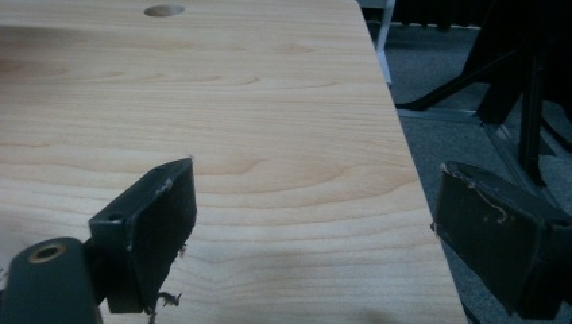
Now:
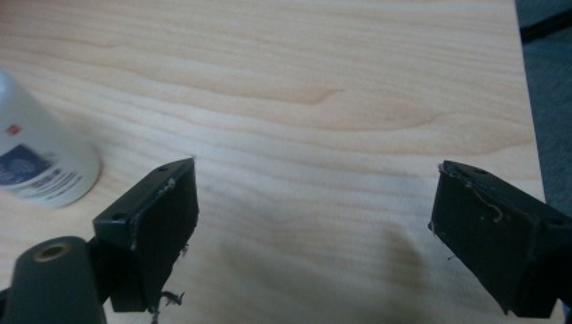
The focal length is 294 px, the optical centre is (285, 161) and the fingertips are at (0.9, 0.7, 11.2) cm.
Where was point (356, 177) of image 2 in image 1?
[284, 229]
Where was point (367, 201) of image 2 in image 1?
[297, 249]
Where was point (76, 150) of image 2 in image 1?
[3, 245]
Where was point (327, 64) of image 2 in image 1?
[250, 140]
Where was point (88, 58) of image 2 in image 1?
[20, 159]
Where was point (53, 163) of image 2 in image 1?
out of view
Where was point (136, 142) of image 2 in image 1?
[72, 230]
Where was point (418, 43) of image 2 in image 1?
[322, 117]
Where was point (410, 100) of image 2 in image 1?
[322, 160]
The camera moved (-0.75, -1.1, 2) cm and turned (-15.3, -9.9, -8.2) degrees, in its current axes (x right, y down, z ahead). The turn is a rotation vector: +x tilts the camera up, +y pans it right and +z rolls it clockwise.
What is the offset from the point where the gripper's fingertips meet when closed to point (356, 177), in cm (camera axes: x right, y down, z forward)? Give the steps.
In image 1: (284, 229)
Lens distortion: small
With the camera's turn undone = (284, 229) rotated by (15.3, 9.9, 8.2) degrees = (331, 153)
Disparity in x = 331 − 356 = -25 px
Pixels from centre = 331 − 285 = 46 px
Depth = (focal length × move right − pixels from centre × move ahead) ÷ disparity = (294 × (-0.75) − 46 × 2) ÷ (-25) = (-220.5 − 92) ÷ (-25) = -312.5 ÷ (-25) = 12.5 cm
Right of the camera = (x − centre x) × depth ÷ focal length = (356 − 285) × 12.5 ÷ 294 = 3.0 cm
Down from the camera = (y − centre y) × depth ÷ focal length = (177 − 161) × 12.5 ÷ 294 = 0.7 cm
Offset = (right, down, depth) − fingertips = (3.0, 0.7, 12.5) − (0.9, 0.7, 11.2) = (2.1, 0.0, 1.3) cm
Between the fingers? maybe
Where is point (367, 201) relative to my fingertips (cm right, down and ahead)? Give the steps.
In image 1: (297, 249)
Lens distortion: small
With the camera's turn undone = (297, 249) rotated by (15.3, 9.9, 8.2) degrees = (340, 173)
Disparity in y = 173 − 201 = -28 px
Pixels from centre = 173 − 161 = 12 px
Depth = (focal length × move down − pixels from centre × move ahead) ÷ disparity = (294 × (-1.1) − 12 × 2) ÷ (-28) = (-323.4 − 24) ÷ (-28) = -347.4 ÷ (-28) = 12.4 cm
Right of the camera = (x − centre x) × depth ÷ focal length = (367 − 285) × 12.4 ÷ 294 = 3.5 cm
Down from the camera = (y − centre y) × depth ÷ focal length = (201 − 161) × 12.4 ÷ 294 = 1.7 cm
Offset = (right, down, depth) − fingertips = (3.5, 1.7, 12.4) − (0.9, 0.7, 11.2) = (2.6, 1.0, 1.2) cm
Between the fingers? maybe
